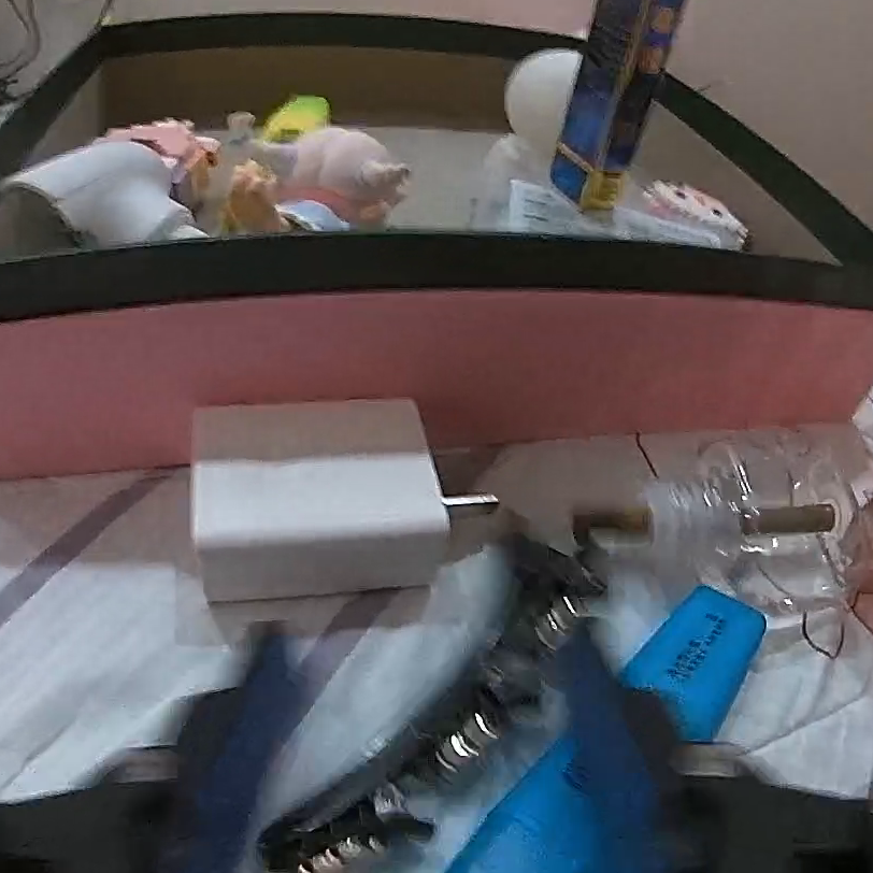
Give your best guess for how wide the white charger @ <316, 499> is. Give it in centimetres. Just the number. 4.8
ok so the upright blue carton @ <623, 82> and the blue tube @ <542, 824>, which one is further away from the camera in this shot upright blue carton
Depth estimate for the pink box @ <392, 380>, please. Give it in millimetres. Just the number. 142
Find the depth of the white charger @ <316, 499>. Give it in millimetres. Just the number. 123
